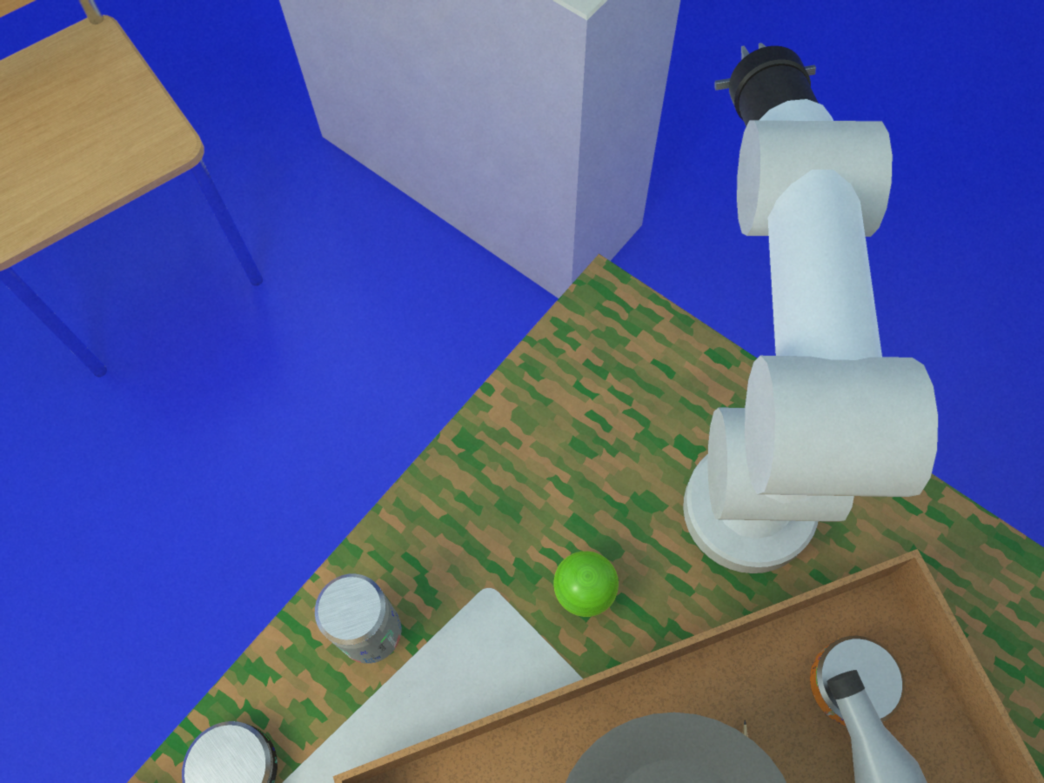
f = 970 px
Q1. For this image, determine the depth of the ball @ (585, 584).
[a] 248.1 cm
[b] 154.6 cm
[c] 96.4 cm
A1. [c] 96.4 cm

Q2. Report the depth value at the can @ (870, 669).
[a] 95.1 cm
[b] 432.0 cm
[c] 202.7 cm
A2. [a] 95.1 cm

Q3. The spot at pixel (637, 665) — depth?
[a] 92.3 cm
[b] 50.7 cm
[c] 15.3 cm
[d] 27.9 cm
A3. [a] 92.3 cm

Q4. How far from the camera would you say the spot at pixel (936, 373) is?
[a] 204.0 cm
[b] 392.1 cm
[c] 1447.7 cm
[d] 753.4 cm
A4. [a] 204.0 cm

